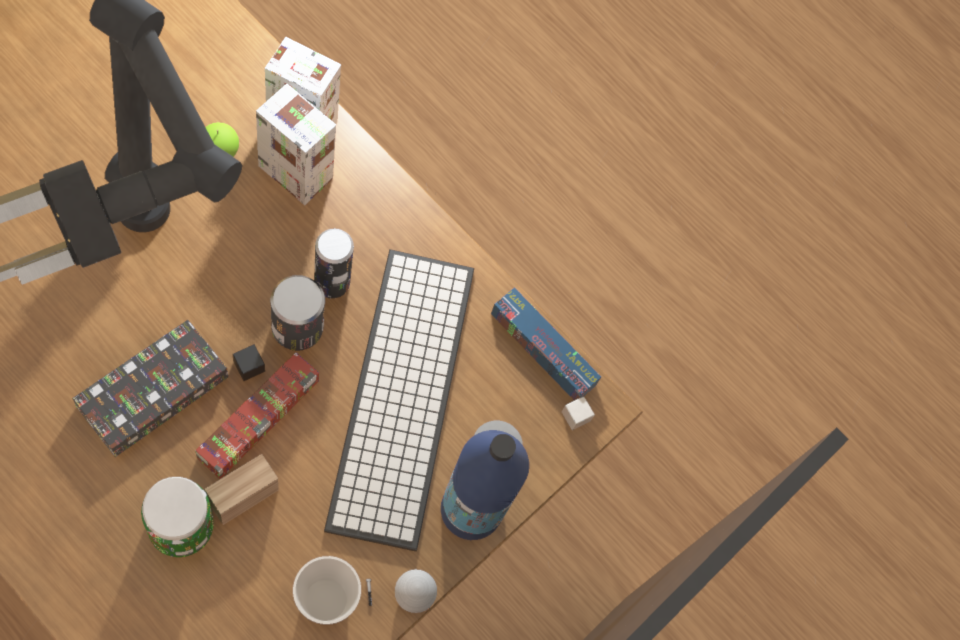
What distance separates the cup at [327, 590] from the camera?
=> About 1.83 m.
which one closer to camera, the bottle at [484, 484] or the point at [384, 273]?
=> It's the bottle at [484, 484].
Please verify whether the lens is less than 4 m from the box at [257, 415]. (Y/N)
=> Y
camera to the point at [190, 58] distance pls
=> I'd estimate 2.11 m.
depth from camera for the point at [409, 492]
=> Around 1.88 m.
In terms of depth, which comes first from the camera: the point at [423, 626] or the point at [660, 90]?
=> The point at [423, 626], it seems.
